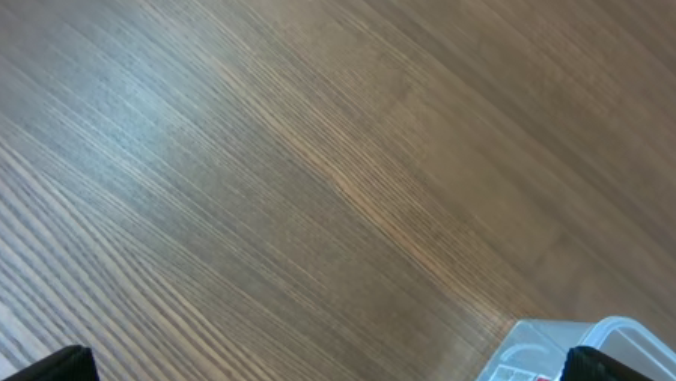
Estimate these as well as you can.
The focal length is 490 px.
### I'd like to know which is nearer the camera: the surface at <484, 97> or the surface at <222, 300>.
surface at <222, 300>

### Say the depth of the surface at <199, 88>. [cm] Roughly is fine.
34

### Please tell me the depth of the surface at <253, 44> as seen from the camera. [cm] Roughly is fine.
35

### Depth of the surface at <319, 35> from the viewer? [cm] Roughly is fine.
36

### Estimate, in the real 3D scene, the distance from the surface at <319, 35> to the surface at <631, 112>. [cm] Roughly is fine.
27

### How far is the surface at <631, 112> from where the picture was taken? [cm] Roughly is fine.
41

